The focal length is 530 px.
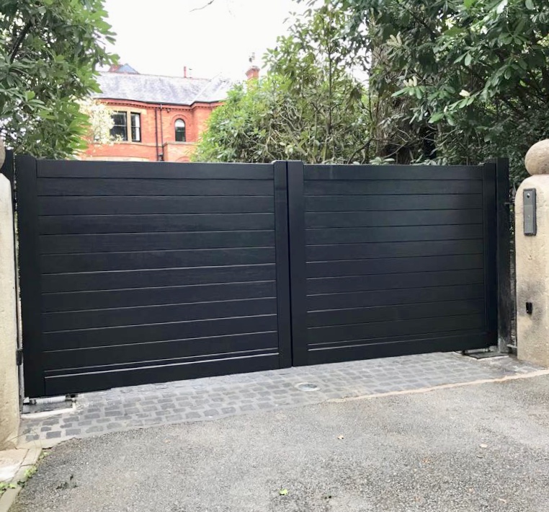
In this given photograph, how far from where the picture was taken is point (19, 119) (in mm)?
6004

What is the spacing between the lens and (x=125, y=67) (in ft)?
153

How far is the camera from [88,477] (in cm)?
332

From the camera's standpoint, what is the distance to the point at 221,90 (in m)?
33.0

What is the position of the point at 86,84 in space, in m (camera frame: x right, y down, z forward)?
(-2.55, -2.32, 7.12)

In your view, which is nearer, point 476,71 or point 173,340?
point 173,340

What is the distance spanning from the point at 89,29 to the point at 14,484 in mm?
5076

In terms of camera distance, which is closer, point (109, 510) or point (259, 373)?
point (109, 510)

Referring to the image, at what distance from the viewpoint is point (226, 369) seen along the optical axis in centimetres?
532

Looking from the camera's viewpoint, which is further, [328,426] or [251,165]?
[251,165]

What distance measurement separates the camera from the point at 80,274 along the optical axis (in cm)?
487

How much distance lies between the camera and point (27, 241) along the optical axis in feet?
15.3

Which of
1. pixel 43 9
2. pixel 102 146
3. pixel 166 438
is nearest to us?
pixel 166 438

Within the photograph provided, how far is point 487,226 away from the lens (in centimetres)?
618

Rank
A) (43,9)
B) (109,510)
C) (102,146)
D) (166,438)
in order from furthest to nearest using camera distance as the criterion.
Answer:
(102,146) → (43,9) → (166,438) → (109,510)

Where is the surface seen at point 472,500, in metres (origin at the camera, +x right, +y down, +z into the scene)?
(1.13, 1.40, 3.02)

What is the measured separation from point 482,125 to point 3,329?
583 centimetres

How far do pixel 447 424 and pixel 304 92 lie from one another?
7.73 meters

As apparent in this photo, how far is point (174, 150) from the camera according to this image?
31328mm

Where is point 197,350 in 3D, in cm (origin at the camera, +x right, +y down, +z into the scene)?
(-76, 93, 523)

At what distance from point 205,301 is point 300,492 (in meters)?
2.49

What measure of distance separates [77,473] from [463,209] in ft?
15.8

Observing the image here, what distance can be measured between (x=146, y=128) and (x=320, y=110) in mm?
23986
